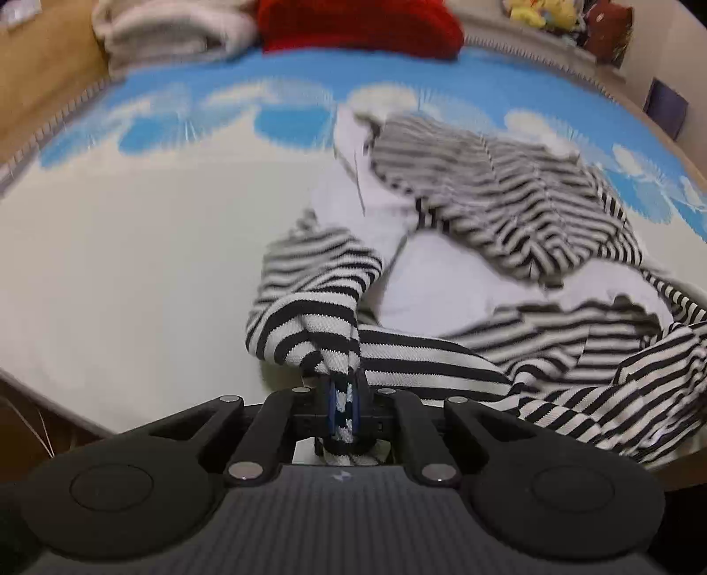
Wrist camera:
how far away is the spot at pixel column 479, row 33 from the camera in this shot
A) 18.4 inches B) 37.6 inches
B) 37.6 inches

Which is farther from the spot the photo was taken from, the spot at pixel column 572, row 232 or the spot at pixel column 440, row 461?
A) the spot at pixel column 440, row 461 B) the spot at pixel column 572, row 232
B) the spot at pixel column 572, row 232

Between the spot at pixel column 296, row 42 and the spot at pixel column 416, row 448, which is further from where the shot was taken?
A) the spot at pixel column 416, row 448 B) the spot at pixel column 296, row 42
B) the spot at pixel column 296, row 42

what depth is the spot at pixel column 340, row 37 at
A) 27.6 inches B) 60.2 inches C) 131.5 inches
A) 27.6 inches

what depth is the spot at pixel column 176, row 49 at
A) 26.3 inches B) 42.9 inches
A) 26.3 inches

